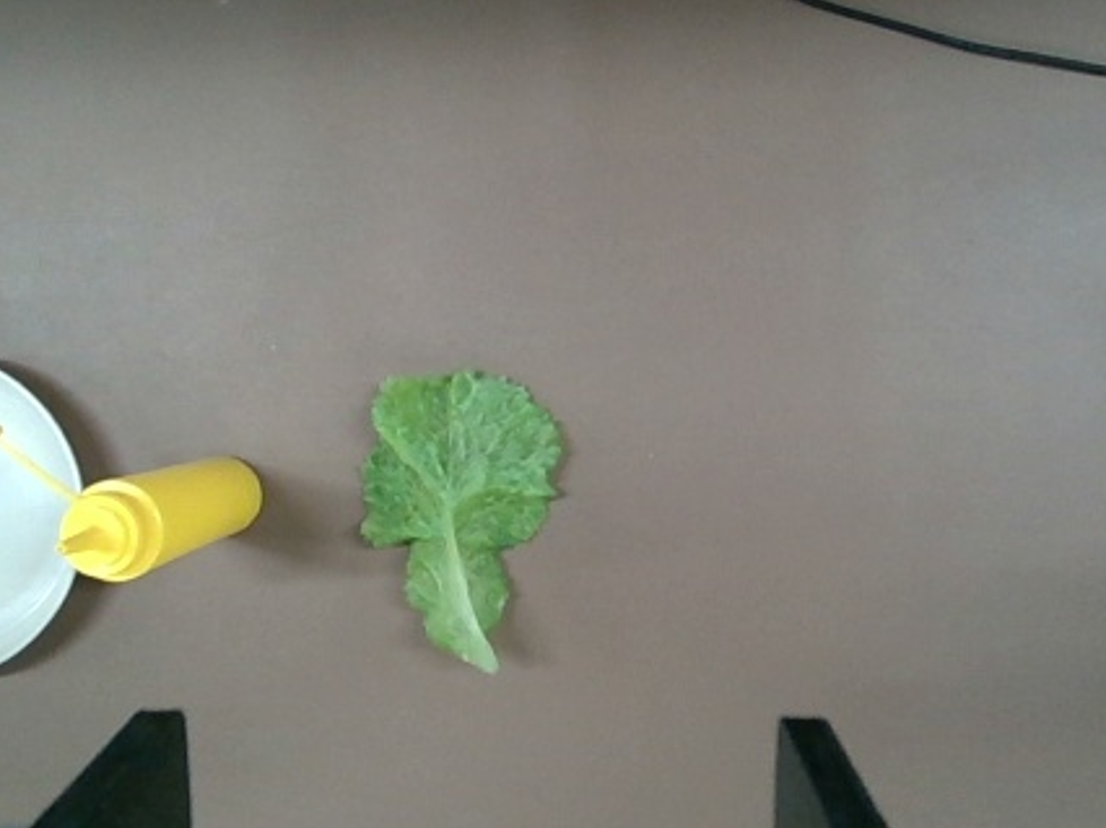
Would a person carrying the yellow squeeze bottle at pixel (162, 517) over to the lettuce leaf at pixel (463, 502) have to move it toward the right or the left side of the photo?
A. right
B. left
A
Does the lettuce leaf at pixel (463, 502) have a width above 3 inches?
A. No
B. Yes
B
